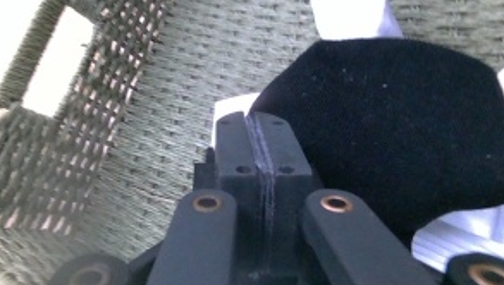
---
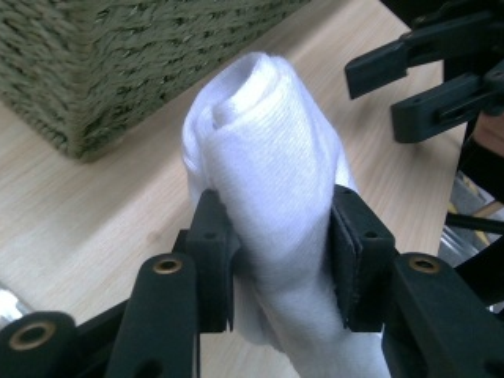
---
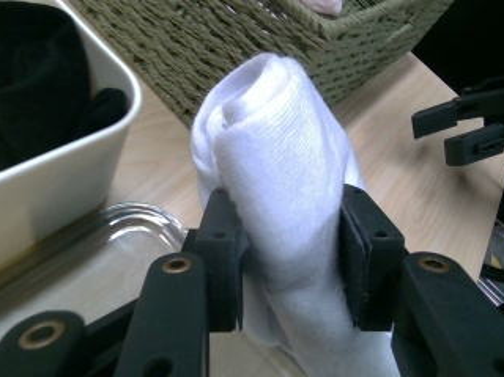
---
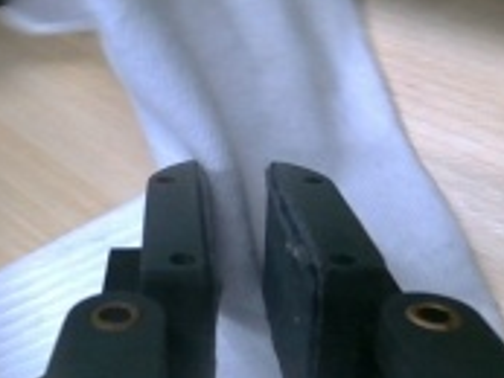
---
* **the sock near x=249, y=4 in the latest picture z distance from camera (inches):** 5.5
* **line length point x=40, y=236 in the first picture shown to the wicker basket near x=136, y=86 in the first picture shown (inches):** 5.7
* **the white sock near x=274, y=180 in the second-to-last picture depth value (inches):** 3.1
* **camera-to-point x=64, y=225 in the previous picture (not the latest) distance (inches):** 6.8
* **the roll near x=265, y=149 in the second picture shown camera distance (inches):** 3.1
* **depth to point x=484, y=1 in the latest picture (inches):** 5.0
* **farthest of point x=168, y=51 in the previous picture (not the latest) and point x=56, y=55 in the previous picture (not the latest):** point x=168, y=51 in the previous picture (not the latest)
